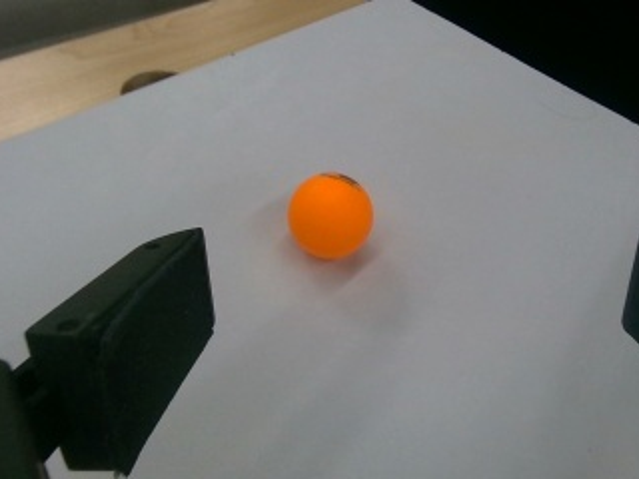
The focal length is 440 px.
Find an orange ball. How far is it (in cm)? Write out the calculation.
Location: (332, 212)
Edge pixels: (300, 186), (361, 247)
Apparent span = √((361 − 300)² + (247 − 186)²) = 86 px
Physical span ≈ 3.9 cm
Depth = focal length × physical span / apparent span = 440 × 3.9 / 86 = 20.0 cm
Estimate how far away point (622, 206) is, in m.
0.285
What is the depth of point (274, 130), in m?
0.267
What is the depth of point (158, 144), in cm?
24.2
